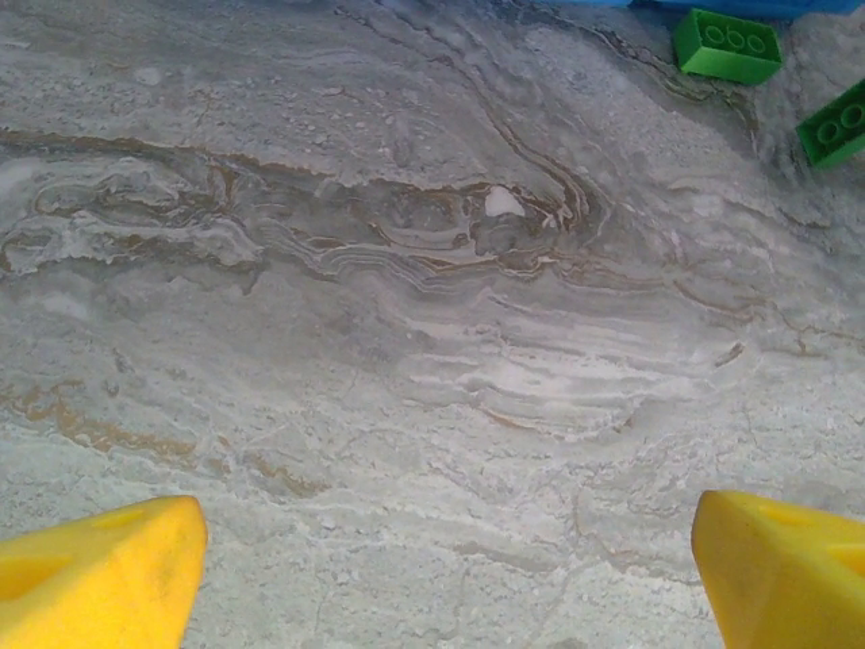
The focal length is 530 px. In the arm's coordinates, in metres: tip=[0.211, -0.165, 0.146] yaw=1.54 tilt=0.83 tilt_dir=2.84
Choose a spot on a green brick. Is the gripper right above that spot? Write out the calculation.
Green brick: pixel (719, 46)
Spot straight below the gripper: (353, 520)
Offset right in the picture ≈ 0.212 m
Offset up in the picture ≈ 0.284 m
Picture right, in the arm's axes = (cos(yaw), sin(yaw)) = (cos(1.54), sin(1.54)) = (0.031, 1.000)
Picture up, in the arm's axes = (-sin(yaw), cos(yaw)) = (-1.000, 0.031)
Move = offset right × picture right + offset up × picture up = 0.212 × (0.031, 1.000) + 0.284 × (-1.000, 0.031) = (-0.277, 0.221) m
Goal = tip + move = (0.211, -0.165) + (-0.277, 0.221) = (-0.066, 0.056) m
Distance to move = √((-0.277)² + 0.221²) = 0.354 m
Lined up (within 0.02 m)? 0.354 ≥ 0.02, so no
